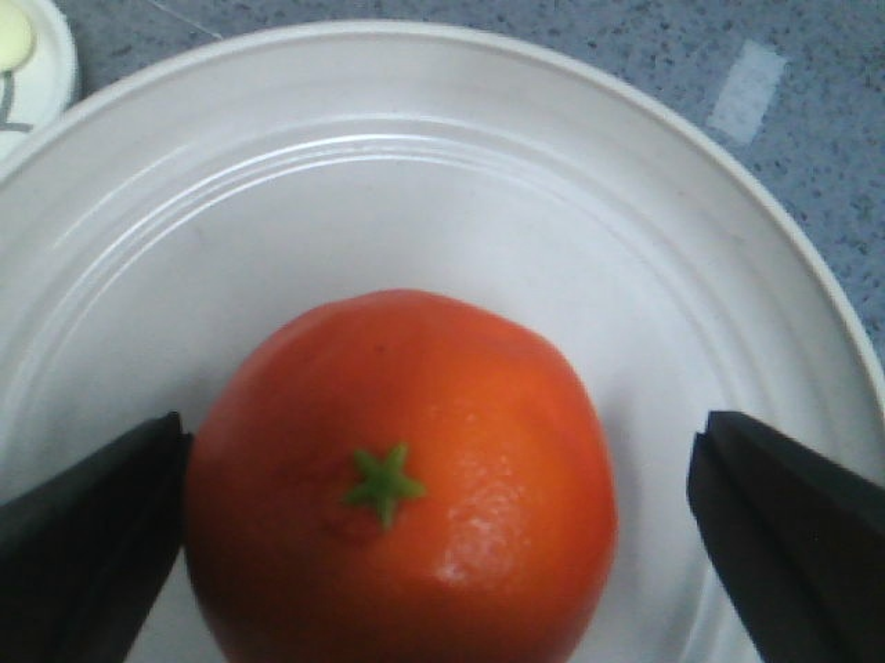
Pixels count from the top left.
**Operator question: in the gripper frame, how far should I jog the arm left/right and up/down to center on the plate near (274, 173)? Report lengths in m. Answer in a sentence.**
Shift 0.036 meters to the left and 0.046 meters up.

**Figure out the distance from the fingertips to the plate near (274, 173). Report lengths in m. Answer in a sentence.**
I'd put it at 0.080 meters.

